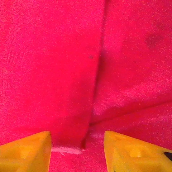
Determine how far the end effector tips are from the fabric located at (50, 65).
Something like 6 centimeters.

